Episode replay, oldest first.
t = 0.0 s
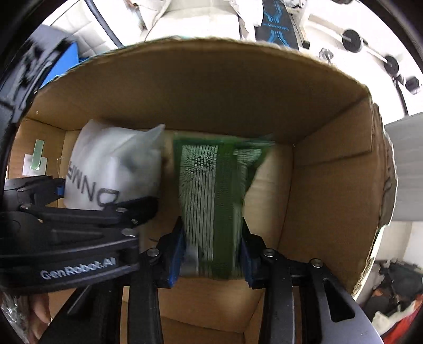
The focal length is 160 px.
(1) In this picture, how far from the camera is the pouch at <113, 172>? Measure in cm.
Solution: 10.3 cm
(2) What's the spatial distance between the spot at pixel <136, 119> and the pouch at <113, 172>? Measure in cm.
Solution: 6.4 cm
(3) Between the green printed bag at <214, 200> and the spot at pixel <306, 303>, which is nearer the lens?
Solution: The spot at pixel <306, 303>
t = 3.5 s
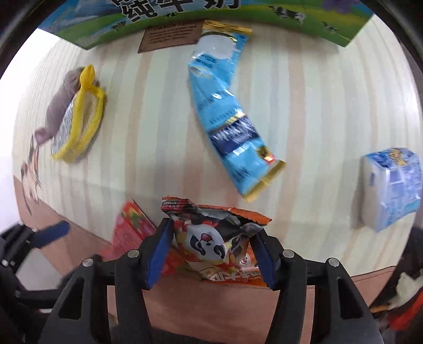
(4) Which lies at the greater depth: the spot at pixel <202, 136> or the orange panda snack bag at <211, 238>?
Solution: The spot at pixel <202, 136>
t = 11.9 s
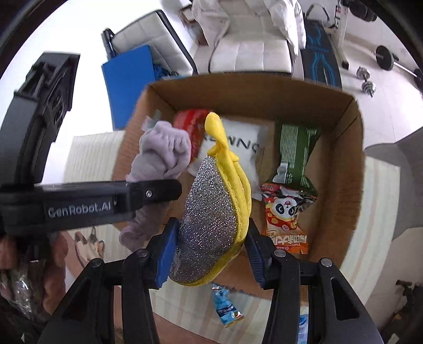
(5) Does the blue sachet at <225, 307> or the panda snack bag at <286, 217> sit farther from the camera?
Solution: The blue sachet
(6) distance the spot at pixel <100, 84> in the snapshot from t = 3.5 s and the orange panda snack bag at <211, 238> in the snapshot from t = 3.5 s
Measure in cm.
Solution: 22.0 cm
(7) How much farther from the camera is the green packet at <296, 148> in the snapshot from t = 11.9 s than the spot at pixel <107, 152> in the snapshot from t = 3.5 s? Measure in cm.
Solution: 4.7 cm
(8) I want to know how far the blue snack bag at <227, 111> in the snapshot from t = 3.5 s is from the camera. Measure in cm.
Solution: 10.9 cm
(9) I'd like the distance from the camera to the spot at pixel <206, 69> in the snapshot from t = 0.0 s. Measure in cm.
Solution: 6.8 cm
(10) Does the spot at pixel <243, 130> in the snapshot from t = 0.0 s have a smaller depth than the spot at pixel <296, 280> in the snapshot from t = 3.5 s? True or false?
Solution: False
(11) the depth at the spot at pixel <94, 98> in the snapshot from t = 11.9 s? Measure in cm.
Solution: 64.5 cm
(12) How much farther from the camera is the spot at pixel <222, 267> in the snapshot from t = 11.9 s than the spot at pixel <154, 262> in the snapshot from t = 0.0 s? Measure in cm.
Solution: 3.5 cm
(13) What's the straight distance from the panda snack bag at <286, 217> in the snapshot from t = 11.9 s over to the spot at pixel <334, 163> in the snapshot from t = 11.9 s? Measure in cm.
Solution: 12.1 cm
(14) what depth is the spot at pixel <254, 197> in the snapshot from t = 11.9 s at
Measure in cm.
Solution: 23.0 cm
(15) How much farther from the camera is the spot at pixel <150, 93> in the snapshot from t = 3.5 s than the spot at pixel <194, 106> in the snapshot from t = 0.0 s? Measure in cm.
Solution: 2.8 cm
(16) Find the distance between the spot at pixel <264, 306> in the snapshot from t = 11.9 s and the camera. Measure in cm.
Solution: 22.6 cm
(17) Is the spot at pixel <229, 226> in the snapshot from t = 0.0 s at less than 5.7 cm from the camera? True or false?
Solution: False
